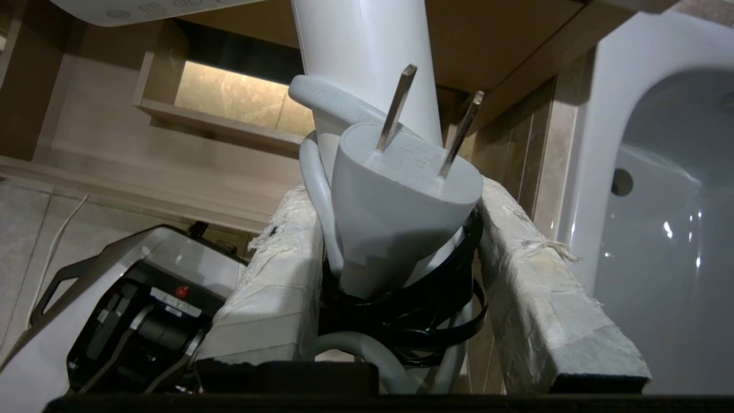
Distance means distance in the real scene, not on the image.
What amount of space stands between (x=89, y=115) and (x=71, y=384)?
625mm

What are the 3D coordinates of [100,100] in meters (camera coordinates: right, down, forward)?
(-0.636, -0.257, 0.876)

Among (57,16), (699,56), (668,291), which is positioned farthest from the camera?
(668,291)

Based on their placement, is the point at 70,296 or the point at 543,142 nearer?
the point at 543,142

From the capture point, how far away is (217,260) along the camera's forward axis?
0.888 meters

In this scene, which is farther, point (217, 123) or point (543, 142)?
point (217, 123)

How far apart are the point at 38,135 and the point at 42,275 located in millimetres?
458

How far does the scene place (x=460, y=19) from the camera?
21.30 inches

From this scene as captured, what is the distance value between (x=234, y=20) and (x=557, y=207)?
0.673 m

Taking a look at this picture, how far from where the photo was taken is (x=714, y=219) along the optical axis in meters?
0.984

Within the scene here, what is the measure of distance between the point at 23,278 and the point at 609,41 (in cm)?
154.9

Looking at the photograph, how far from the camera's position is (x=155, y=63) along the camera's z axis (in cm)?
78.9

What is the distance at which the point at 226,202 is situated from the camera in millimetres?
886

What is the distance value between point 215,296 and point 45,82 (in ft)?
2.045

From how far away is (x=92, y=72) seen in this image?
2.880 feet

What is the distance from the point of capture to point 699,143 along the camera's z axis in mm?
904

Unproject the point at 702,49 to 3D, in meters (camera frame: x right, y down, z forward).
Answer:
(0.597, -0.285, 0.655)

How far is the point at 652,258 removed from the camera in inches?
39.15

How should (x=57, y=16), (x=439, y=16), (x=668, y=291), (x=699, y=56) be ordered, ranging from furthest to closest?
(x=668, y=291) > (x=57, y=16) > (x=699, y=56) > (x=439, y=16)

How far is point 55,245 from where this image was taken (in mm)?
1077

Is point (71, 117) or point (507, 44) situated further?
point (71, 117)

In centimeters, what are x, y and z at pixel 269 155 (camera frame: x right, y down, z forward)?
(-24.1, -12.9, 90.6)

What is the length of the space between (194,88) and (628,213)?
46.96 inches
